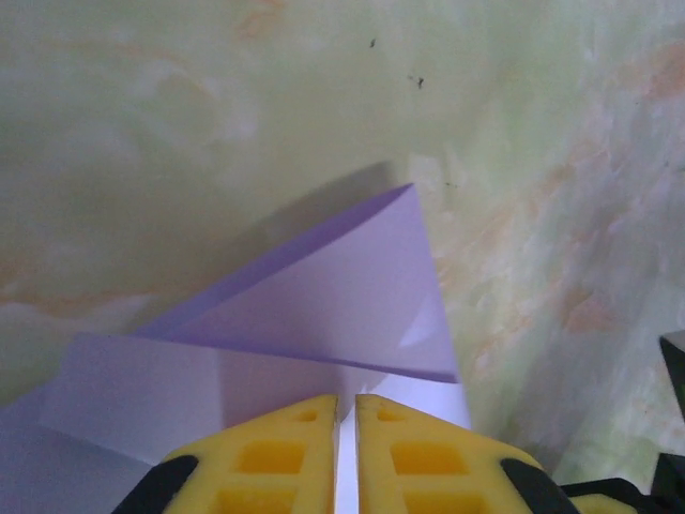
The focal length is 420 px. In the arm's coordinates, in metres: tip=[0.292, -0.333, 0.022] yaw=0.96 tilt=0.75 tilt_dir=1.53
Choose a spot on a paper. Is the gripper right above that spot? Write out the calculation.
Paper: pixel (336, 313)
Spot straight below the gripper: (347, 388)
Offset right in the image ~ -0.004 m
Offset up in the image ~ 0.018 m
Image right, in the arm's axes = (cos(yaw), sin(yaw)) = (cos(0.96), sin(0.96)) = (0.574, 0.819)
Image up, in the arm's axes = (-sin(yaw), cos(yaw)) = (-0.819, 0.574)
Move = offset right * image right + offset up * image up = -0.004 * (0.574, 0.819) + 0.018 * (-0.819, 0.574) = (-0.017, 0.007) m
Goal = tip + move = (0.292, -0.333) + (-0.017, 0.007) = (0.275, -0.326) m
Length of the move = sqrt((-0.017)**2 + 0.007**2) = 0.018 m
Lined up (within 0.02 m)? 0.018 < 0.02, so yes
